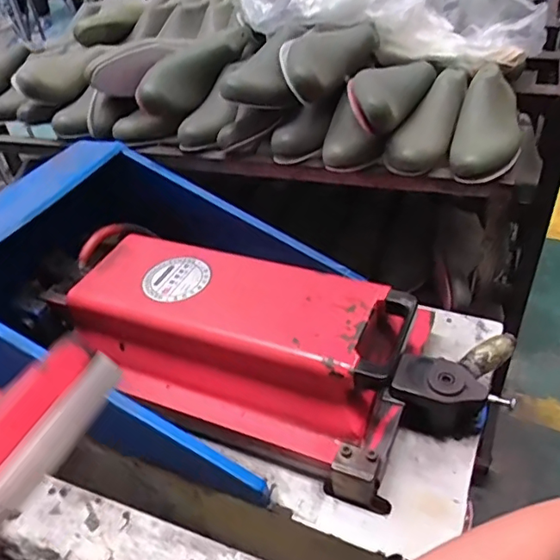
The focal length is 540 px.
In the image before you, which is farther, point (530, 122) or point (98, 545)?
point (530, 122)

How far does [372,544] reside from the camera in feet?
1.931

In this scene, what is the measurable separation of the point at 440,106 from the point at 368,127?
0.133 m

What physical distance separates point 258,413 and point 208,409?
0.067m

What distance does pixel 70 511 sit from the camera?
0.651m

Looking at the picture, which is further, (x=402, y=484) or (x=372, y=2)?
(x=372, y=2)

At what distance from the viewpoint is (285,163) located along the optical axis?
2.803 feet

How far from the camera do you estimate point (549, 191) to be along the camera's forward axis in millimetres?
1027

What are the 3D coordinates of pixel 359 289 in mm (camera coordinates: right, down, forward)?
(105, 12, 708)

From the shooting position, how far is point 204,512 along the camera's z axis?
0.711 meters

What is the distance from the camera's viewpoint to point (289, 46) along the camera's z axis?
2.689ft

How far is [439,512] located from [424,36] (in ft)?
2.418

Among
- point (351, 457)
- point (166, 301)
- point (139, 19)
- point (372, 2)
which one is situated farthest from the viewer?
point (139, 19)

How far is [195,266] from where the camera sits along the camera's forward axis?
2.538 ft

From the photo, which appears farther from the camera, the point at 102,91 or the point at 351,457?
the point at 102,91

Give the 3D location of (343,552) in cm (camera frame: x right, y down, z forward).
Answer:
(7.0, 30.3, 59.9)

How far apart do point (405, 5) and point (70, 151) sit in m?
0.598

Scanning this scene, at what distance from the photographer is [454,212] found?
1034mm

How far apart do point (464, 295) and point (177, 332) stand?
0.478 meters

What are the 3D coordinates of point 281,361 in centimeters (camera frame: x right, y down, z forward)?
(0.2, 9.7, 64.3)

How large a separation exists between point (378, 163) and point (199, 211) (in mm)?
323

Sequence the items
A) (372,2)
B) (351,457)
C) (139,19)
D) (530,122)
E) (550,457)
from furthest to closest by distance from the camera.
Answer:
(550,457)
(139,19)
(530,122)
(372,2)
(351,457)

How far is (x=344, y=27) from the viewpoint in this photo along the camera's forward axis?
2.901 ft
